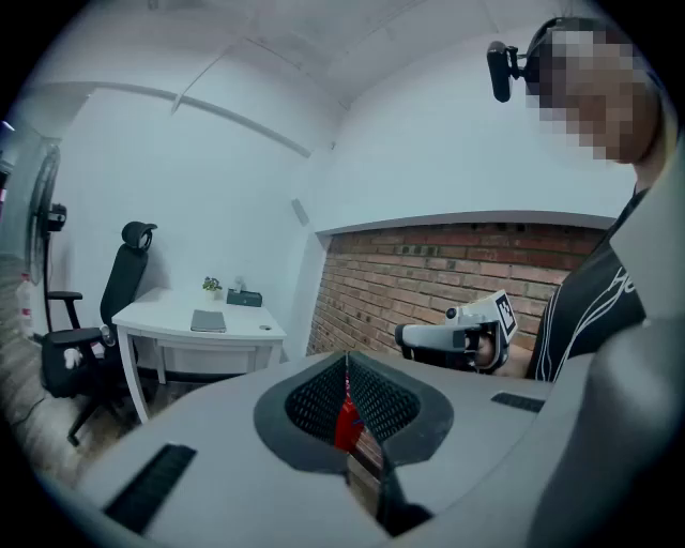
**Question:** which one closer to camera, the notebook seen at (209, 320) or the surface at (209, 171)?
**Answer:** The notebook seen at (209, 320).

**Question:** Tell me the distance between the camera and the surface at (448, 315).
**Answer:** 23.3 cm.

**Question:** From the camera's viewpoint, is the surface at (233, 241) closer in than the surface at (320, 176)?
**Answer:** Yep.

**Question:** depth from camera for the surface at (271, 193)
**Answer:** 115.2 cm.

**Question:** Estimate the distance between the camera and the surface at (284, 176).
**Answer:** 119.4 cm.

